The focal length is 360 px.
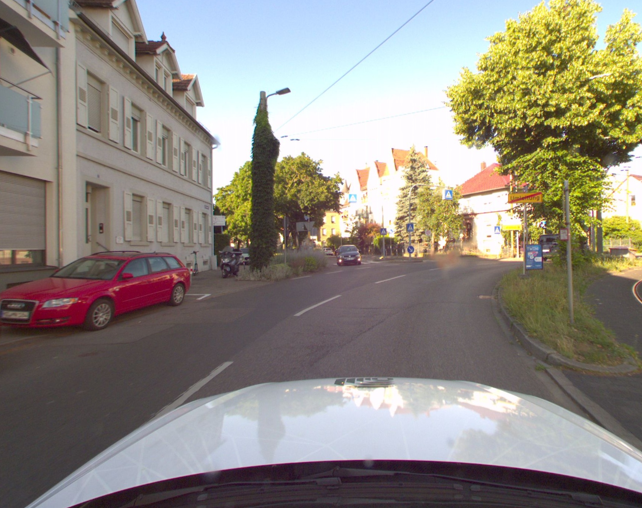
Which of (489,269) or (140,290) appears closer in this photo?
(140,290)

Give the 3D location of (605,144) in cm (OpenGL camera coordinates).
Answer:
(1383, 522, -1586)

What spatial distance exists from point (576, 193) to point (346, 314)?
12.1 m

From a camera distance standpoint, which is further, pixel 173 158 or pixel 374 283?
pixel 173 158

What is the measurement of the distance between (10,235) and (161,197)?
25.8ft

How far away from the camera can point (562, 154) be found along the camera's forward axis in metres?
13.7

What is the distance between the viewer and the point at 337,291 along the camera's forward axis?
35.6 feet

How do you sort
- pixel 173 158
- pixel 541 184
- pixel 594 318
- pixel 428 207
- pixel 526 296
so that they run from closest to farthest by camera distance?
pixel 594 318
pixel 526 296
pixel 541 184
pixel 173 158
pixel 428 207

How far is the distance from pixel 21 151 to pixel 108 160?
186 inches

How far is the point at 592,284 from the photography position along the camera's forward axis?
11477mm

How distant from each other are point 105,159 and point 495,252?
3656cm

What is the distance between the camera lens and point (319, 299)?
362 inches

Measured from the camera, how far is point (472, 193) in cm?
3987

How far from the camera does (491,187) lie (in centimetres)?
3818

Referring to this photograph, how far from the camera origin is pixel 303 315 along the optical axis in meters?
7.28

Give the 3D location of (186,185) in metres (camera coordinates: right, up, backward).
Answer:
(-7.33, 3.78, -20.91)

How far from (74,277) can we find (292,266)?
1042cm

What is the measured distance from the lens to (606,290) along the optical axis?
10.2 metres

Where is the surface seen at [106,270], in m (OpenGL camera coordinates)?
(-4.50, -0.34, -8.24)

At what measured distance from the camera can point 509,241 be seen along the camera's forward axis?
108 ft

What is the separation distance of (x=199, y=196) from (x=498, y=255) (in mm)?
26771

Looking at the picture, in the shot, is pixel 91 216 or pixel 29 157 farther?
pixel 91 216

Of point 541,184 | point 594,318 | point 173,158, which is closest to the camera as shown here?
point 594,318
